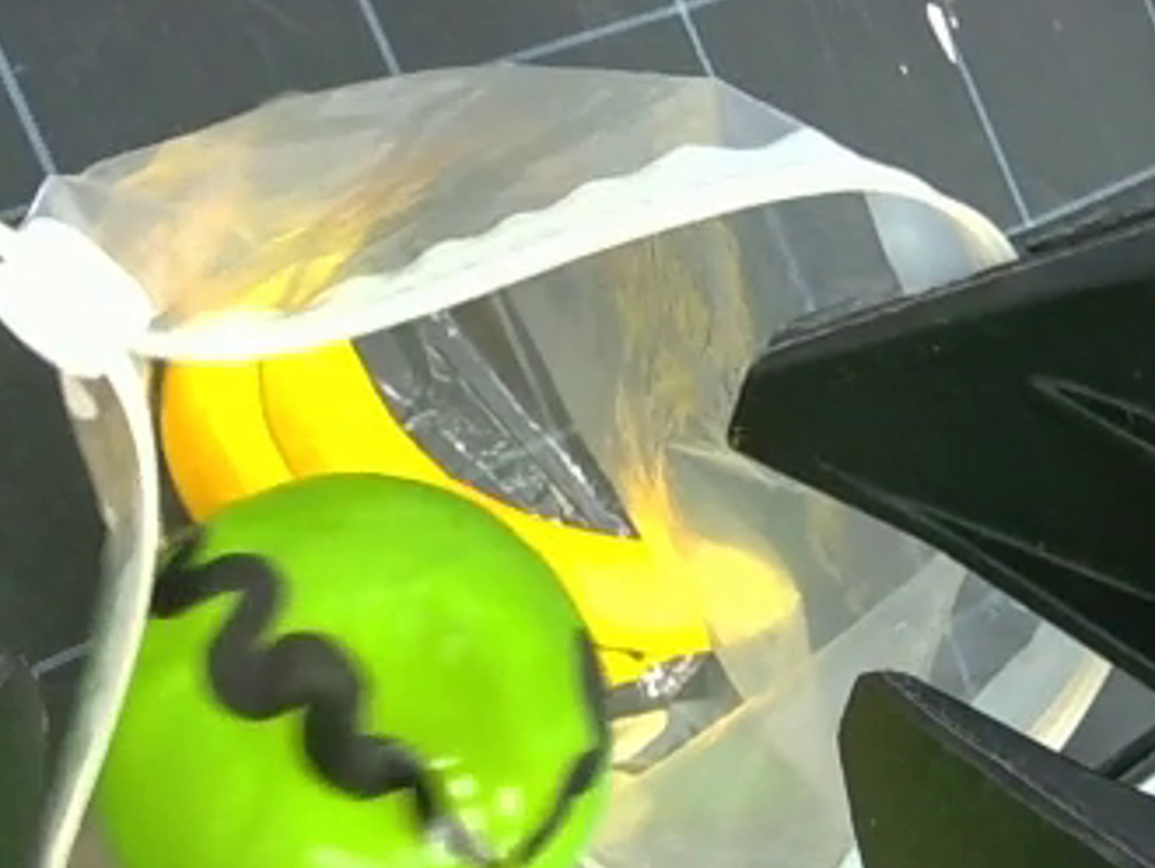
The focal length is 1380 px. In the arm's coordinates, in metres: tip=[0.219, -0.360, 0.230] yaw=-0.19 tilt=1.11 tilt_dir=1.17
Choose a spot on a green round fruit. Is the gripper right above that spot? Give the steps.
Green round fruit: at (351, 778)
Spot straight below the gripper: (349, 727)
Gap right in the image ≈ 0.000 m
Gap up in the image ≈ -0.006 m
Image right, in the arm's axes = (cos(yaw), sin(yaw)) = (cos(-0.19), sin(-0.19)) = (0.982, -0.189)
Image up, in the arm's axes = (-sin(yaw), cos(yaw)) = (0.189, 0.982)
Move = gap right × image right + gap up × image up = 0.000 × (0.982, -0.189) + (-0.006) × (0.189, 0.982) = (-0.001, -0.006) m
Goal = tip + move = (0.219, -0.360) + (-0.001, -0.006) = (0.218, -0.366) m
Length of the move = √((-0.001)² + (-0.006)²) = 0.006 m
Lined up (within 0.02 m)? 0.006 < 0.02, so yes
